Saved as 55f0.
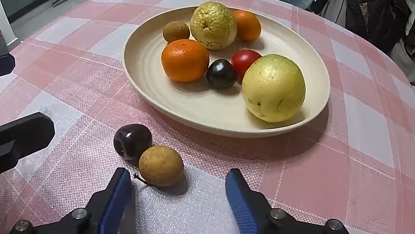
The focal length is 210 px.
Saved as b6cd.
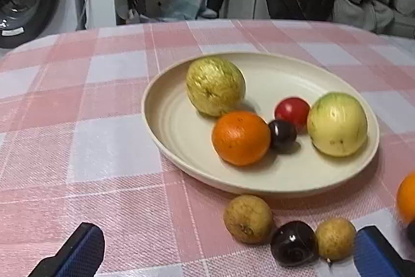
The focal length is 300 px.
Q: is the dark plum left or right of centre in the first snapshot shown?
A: left
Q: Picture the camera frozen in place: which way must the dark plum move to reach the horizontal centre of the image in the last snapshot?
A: left
